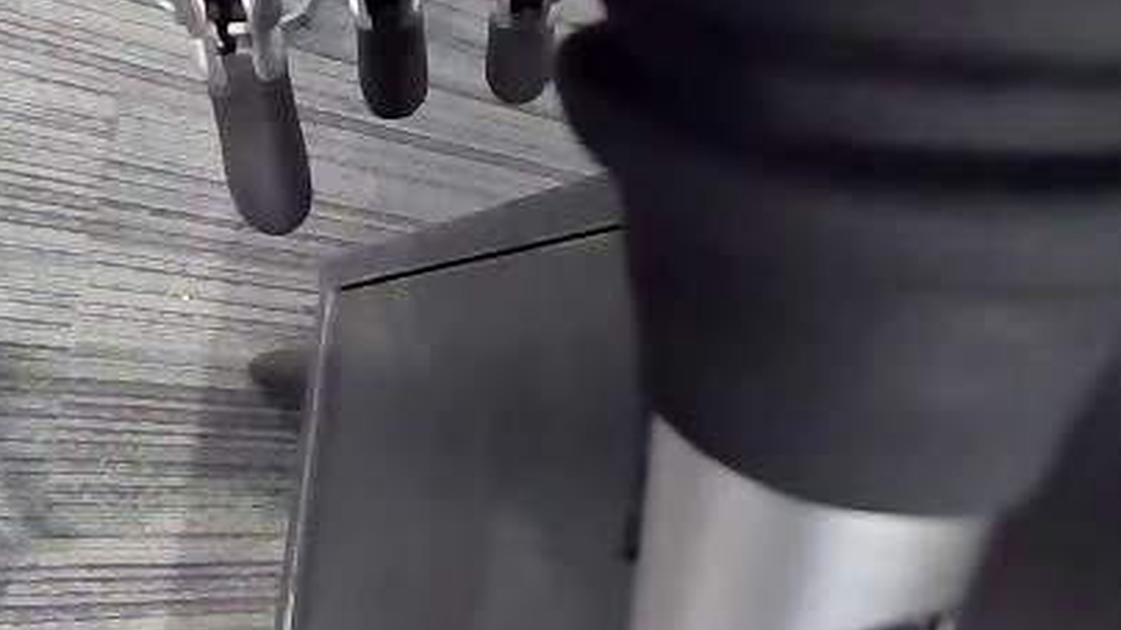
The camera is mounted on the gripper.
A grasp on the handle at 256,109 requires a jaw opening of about 0.014 m.
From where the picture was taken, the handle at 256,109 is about 0.151 m away.
